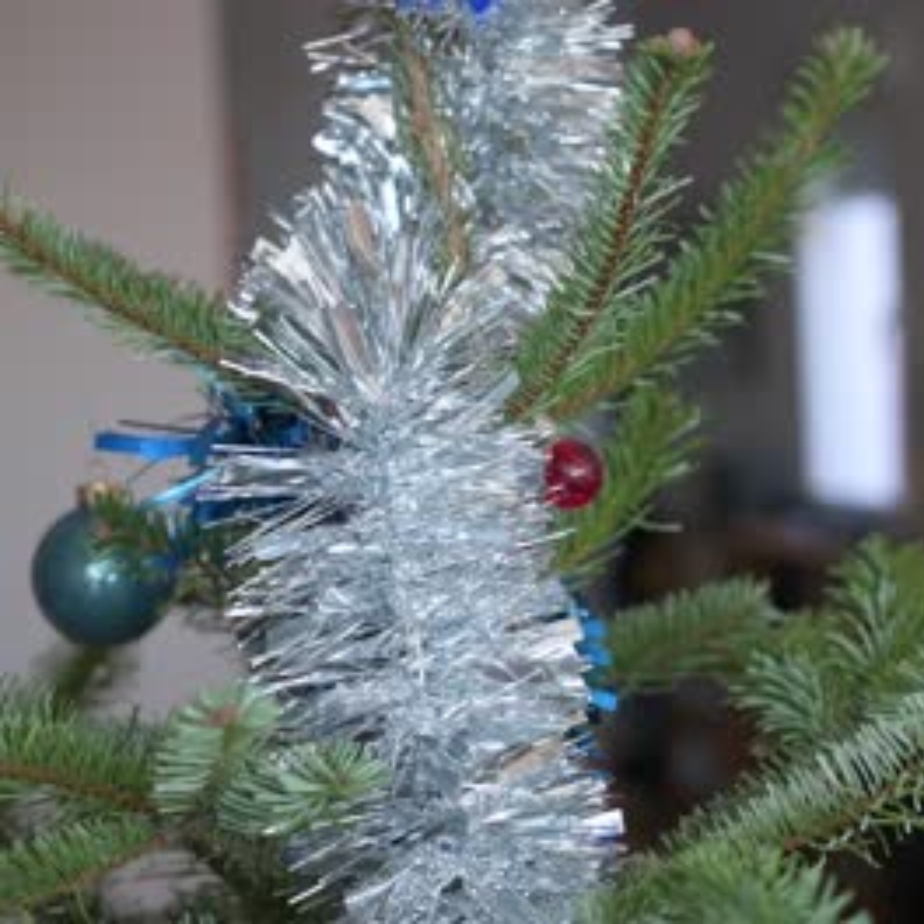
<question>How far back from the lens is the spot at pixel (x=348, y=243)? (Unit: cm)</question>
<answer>About 105.3 cm.</answer>
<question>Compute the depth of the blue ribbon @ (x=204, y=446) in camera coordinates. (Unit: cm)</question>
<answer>About 111.0 cm.</answer>
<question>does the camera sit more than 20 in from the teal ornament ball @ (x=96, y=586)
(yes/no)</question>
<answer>Yes.</answer>
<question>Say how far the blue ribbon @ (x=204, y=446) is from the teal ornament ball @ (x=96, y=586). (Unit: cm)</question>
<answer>About 6.9 cm.</answer>
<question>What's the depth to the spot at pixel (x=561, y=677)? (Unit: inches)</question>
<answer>About 42.2 in.</answer>
